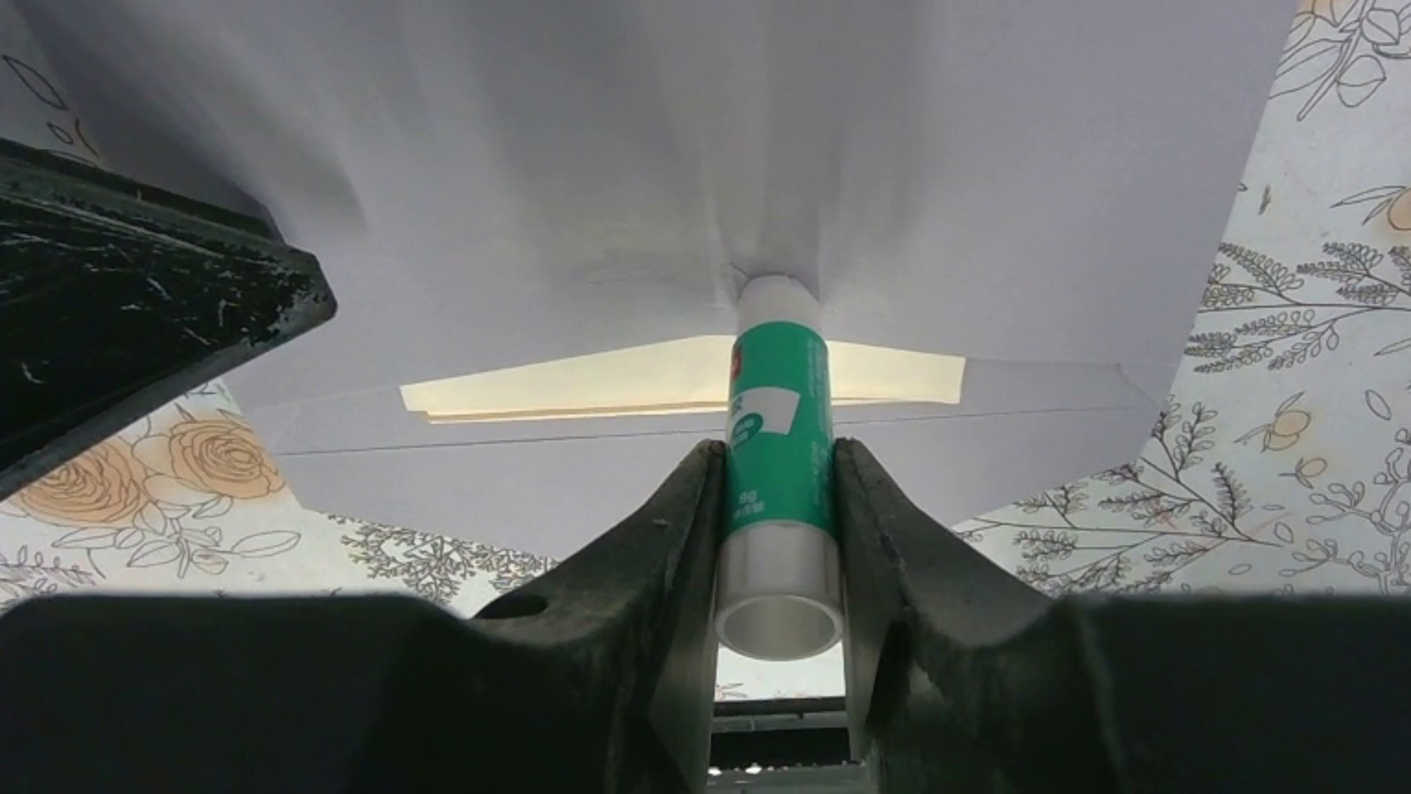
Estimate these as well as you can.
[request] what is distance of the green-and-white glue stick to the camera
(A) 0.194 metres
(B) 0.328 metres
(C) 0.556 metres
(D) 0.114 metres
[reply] (D) 0.114 metres
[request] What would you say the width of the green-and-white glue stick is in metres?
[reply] 0.017 metres
